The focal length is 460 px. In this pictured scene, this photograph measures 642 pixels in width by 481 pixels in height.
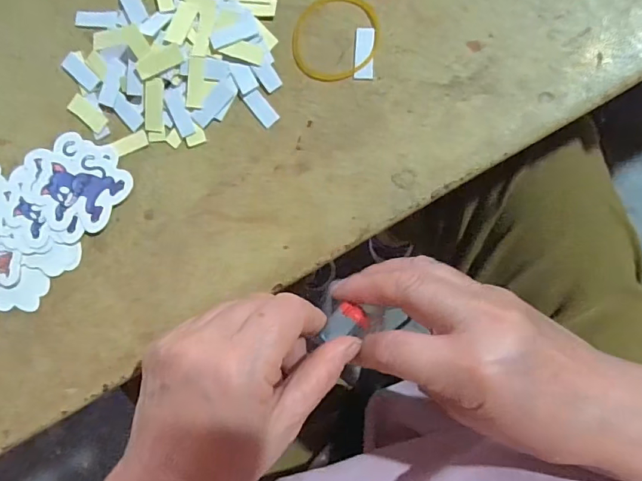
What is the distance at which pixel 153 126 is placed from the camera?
280 millimetres

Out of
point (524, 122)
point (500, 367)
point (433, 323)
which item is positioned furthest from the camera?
point (524, 122)

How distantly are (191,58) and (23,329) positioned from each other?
203mm

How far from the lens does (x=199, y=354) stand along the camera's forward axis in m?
0.195

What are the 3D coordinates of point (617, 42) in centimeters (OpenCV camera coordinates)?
(15.3, -10.2, 25.4)

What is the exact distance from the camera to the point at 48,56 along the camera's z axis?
29.1 cm

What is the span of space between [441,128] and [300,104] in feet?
0.267

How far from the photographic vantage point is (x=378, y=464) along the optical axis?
0.325 metres

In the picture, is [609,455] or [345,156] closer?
[609,455]

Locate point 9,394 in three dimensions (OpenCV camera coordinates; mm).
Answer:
(-203, 100, 287)

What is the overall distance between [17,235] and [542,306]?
387 mm

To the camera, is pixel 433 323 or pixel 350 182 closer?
pixel 433 323

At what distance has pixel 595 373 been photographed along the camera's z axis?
0.719 ft

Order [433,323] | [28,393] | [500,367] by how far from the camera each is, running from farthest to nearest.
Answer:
1. [28,393]
2. [433,323]
3. [500,367]

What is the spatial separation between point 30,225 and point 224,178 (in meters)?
0.129

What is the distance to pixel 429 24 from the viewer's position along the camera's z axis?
266 millimetres

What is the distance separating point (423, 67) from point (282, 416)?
0.202m

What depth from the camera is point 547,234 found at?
37.3cm

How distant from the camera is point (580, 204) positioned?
36.6 centimetres

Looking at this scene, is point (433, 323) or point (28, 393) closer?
point (433, 323)

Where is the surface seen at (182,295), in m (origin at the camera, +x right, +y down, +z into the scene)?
(-0.086, 0.034, 0.279)

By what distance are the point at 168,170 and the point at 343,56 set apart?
12.3 cm

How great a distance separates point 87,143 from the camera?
285 mm
